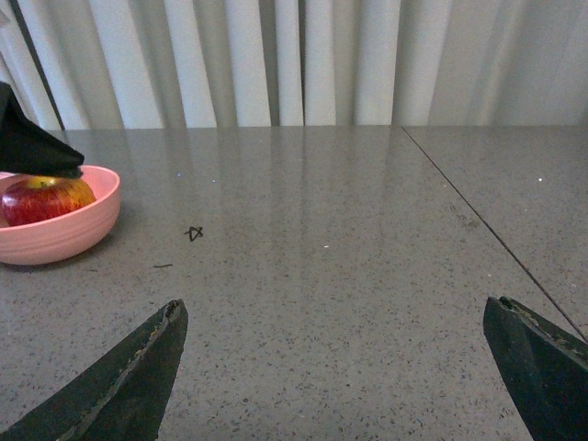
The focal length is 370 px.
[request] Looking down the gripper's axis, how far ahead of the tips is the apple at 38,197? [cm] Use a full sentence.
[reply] The fingertips would draw level with the apple at 38,197 after a forward move of 21.9 cm.
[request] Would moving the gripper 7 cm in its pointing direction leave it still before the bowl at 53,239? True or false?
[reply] true
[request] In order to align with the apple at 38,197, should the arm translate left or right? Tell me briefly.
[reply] The apple at 38,197 is positioned to the gripper's left.
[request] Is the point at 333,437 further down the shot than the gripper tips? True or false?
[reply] True.
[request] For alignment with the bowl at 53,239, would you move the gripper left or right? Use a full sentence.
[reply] For alignment with the bowl at 53,239, the direction of travel is left.
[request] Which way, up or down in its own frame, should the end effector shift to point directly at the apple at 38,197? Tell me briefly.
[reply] Go down.
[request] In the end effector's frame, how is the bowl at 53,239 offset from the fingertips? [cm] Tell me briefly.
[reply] Shift 20.6 cm left, 8.9 cm down and 17.5 cm forward.
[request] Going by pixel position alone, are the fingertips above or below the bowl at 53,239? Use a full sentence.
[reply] In the picture, the fingertips are below the bowl at 53,239.
